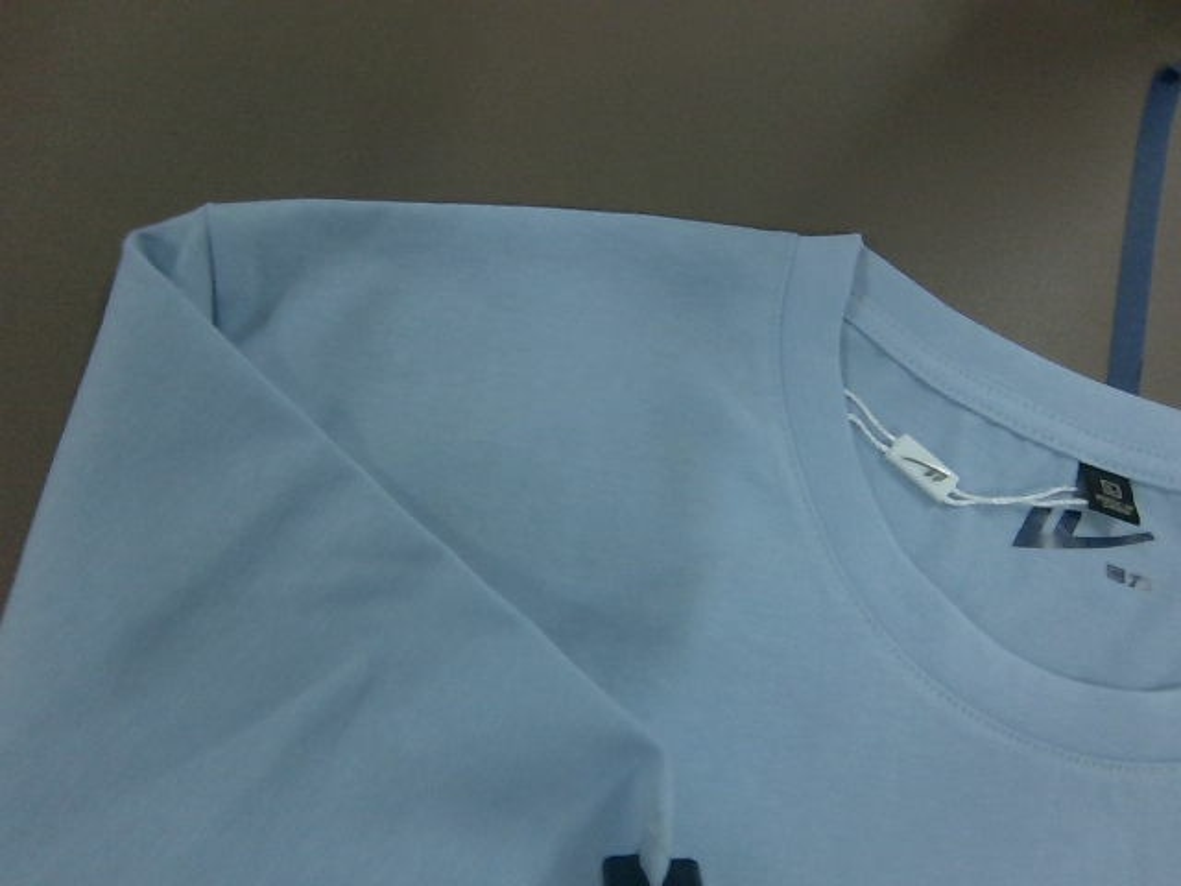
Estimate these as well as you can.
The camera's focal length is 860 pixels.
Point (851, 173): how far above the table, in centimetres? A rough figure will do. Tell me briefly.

It's 0 cm up.

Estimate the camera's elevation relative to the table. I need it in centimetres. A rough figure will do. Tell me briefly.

The camera is at 20 cm.

